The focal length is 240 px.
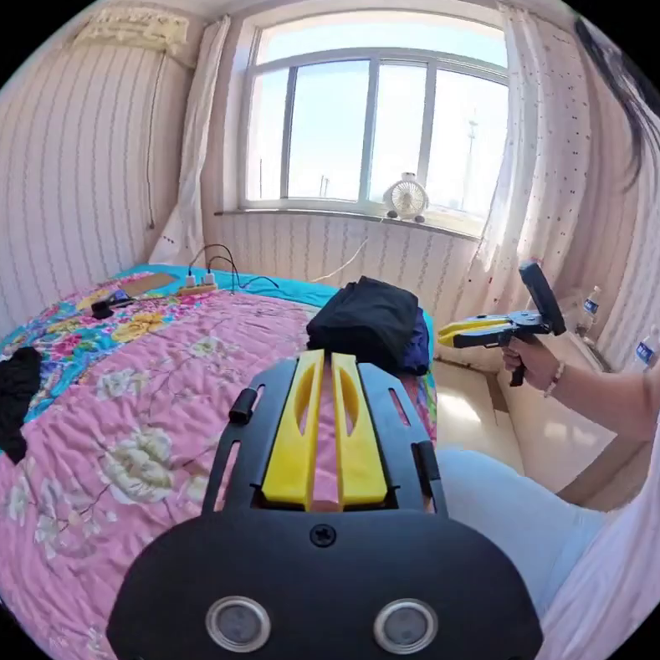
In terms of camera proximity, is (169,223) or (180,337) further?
(169,223)

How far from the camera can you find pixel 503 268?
1.268 metres

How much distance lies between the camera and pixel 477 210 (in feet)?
4.571

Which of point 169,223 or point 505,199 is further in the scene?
point 169,223

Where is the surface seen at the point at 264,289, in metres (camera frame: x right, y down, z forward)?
(-0.329, -0.206, 1.163)

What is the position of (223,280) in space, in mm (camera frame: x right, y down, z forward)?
(-602, -288, 1254)

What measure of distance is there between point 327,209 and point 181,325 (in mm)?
1480

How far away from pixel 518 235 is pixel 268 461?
68.11 inches

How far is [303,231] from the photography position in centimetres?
177.7

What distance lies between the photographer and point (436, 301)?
164.9cm

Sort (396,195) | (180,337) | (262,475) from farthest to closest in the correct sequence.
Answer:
(396,195) > (180,337) > (262,475)

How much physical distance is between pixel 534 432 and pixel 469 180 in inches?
68.39

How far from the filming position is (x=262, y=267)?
6.613 feet

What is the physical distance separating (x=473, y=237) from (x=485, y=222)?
14.2cm

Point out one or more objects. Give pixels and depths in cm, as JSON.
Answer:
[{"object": "flowered pink quilt", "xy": [137, 410], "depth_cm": 44.4}, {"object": "fan", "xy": [406, 196], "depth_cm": 144.1}]

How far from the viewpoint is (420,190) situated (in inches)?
55.02

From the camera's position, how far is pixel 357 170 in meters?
1.632

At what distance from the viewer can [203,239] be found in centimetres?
203.9
